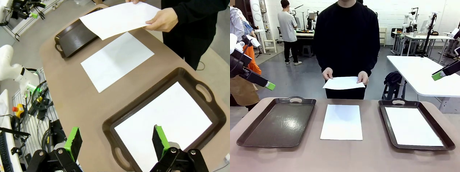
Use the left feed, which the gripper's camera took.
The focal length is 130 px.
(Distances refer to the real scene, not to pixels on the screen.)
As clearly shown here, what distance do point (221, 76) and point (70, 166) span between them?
1775 millimetres

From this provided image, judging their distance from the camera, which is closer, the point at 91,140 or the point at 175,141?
the point at 175,141

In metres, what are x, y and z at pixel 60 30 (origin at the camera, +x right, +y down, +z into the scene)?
(-0.404, -0.412, 0.861)

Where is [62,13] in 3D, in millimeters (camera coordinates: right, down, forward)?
(-1320, -1834, 2791)

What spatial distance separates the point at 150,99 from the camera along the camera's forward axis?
474 mm

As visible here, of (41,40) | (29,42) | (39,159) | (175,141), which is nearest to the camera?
(39,159)

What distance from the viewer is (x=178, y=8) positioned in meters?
0.387

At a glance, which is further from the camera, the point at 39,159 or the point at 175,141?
the point at 175,141

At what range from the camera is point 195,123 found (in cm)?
39.1

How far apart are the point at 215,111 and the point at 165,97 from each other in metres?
0.205

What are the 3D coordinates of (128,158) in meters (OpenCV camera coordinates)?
(0.046, 0.250, 0.408)

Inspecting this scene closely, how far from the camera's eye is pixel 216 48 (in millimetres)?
1389

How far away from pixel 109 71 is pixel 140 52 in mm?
165

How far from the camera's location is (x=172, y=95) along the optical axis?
1.499 ft

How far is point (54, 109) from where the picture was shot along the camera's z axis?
2.476 ft

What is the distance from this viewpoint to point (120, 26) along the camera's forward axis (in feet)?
1.344

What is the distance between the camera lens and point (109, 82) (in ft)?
1.851

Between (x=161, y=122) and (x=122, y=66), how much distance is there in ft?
0.946

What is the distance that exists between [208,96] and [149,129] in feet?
0.855

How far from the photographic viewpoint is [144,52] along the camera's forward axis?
578 millimetres

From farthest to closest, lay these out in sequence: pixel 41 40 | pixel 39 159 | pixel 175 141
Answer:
pixel 41 40, pixel 175 141, pixel 39 159

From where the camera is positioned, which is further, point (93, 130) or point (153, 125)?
point (93, 130)

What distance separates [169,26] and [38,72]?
945 millimetres
